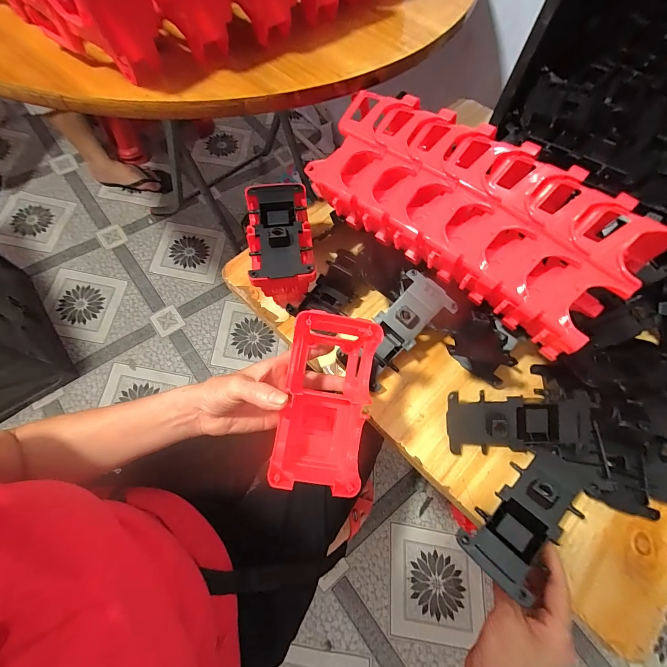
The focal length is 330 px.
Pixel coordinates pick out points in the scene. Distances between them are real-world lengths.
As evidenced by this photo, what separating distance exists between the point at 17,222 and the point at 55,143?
371mm

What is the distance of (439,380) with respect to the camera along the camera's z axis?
1.403 feet

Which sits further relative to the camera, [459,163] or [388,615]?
[388,615]

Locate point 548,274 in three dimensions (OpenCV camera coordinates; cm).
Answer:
(22.1, -6.1, 33.7)

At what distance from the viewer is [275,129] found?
1300mm

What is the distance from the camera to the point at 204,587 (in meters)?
0.33

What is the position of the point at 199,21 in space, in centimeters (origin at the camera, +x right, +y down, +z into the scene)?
(-14.0, -32.8, 34.5)

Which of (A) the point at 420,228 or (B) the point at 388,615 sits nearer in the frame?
(A) the point at 420,228

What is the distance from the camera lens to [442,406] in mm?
412

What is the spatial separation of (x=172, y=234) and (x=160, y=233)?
1.43 inches

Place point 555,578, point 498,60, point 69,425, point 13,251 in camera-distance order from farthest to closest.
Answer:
point 13,251, point 498,60, point 69,425, point 555,578

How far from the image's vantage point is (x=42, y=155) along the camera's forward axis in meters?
1.24

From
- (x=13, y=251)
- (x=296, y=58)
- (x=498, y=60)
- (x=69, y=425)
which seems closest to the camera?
(x=69, y=425)

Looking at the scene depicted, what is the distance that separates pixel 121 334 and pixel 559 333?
3.599 feet

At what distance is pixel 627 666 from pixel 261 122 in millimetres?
1911

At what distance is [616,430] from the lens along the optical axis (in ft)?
1.28

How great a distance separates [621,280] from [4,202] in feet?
5.54

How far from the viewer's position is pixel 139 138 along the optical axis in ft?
4.39

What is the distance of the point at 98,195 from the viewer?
1184mm

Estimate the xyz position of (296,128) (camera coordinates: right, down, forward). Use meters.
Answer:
(-0.158, -0.865, 1.381)

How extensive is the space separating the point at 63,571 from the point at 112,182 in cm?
136.3

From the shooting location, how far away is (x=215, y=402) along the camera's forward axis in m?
0.31

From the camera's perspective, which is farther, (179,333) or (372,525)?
(179,333)
